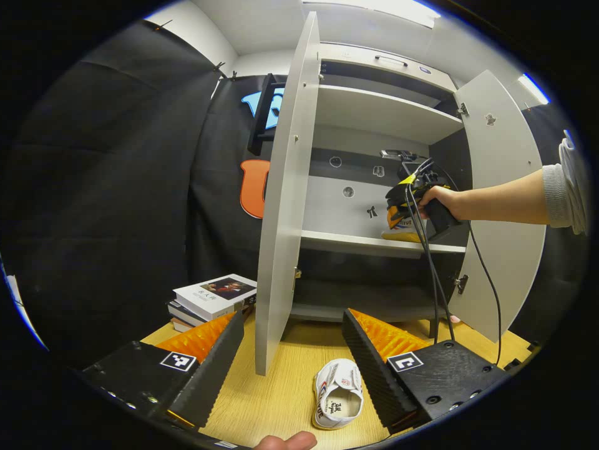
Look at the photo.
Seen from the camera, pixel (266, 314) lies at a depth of 0.17 metres.
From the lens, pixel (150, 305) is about 0.61 metres away.
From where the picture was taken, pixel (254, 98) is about 0.78 metres away.
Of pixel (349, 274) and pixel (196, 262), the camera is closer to pixel (349, 274).
